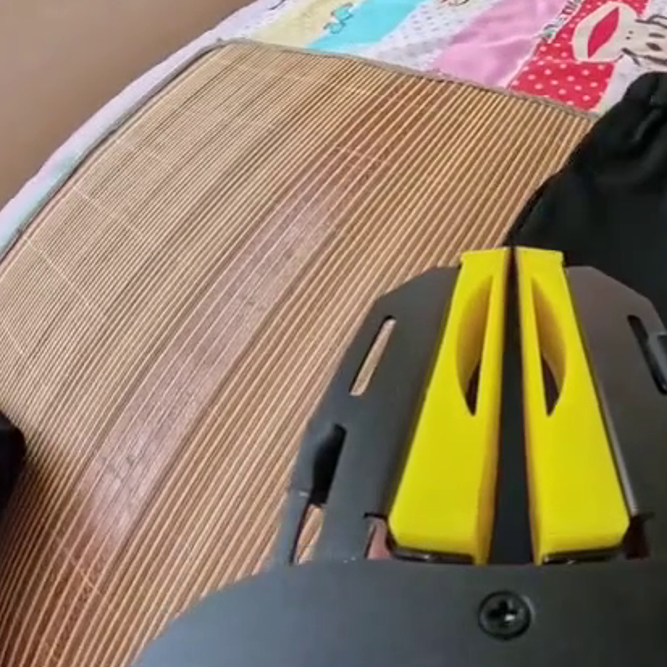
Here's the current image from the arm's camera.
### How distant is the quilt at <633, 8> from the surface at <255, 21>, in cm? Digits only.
59.9

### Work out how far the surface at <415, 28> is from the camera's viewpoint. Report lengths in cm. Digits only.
52.1

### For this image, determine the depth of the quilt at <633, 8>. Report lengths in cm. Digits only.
43.6

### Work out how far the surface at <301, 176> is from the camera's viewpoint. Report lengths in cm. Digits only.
42.5

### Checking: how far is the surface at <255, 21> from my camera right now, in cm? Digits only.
64.7

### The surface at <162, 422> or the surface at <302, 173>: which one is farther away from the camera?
surface at <302, 173>

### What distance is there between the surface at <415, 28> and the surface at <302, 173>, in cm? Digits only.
30.0

